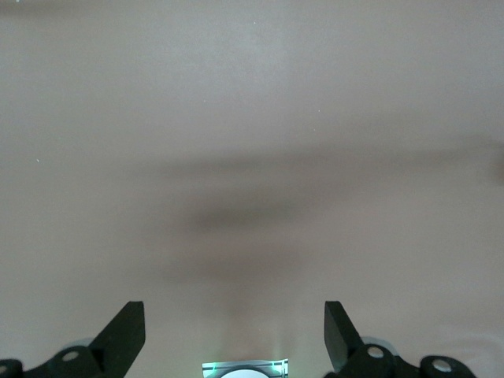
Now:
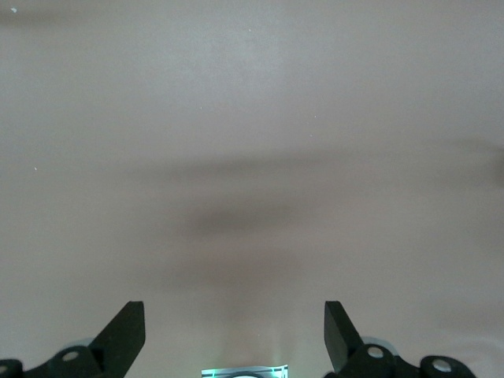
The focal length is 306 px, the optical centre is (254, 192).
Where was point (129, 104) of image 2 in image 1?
[132, 96]
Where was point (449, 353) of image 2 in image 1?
[449, 350]
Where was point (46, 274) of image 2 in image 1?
[47, 267]
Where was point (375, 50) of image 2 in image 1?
[380, 44]
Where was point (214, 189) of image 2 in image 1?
[217, 183]
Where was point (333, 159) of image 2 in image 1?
[336, 154]
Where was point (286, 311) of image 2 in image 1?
[287, 306]
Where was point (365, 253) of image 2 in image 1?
[367, 248]
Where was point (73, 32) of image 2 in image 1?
[76, 23]
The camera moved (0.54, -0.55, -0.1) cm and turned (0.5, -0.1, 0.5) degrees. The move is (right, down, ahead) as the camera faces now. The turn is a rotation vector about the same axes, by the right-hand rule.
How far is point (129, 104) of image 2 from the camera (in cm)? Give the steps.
Same point in image 1: (132, 96)
Lens distortion: small
Corrected for the turn = (132, 96) rotated by (-0.5, 0.1, -0.5) degrees = (132, 100)
Shift in y = 100 - 104 = -4 px, too small to triangulate
Estimated depth ≈ 50.5 cm
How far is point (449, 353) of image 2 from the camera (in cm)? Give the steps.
Same point in image 1: (449, 350)
Lens distortion: small
Corrected for the turn = (449, 350) rotated by (-0.5, 0.1, -0.5) degrees = (452, 352)
Shift in x = 452 - 449 = 3 px, too small to triangulate
Estimated depth ≈ 70.5 cm
